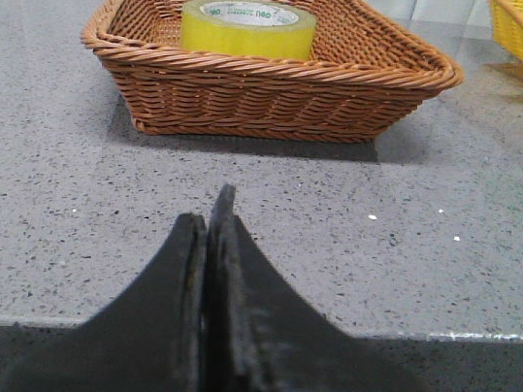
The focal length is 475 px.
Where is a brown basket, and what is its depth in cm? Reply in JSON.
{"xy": [271, 75], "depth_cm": 27.2}
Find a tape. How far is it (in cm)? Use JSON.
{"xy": [248, 26], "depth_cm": 35.2}
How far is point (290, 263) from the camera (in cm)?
22.2
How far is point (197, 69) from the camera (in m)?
0.27
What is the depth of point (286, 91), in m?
0.29
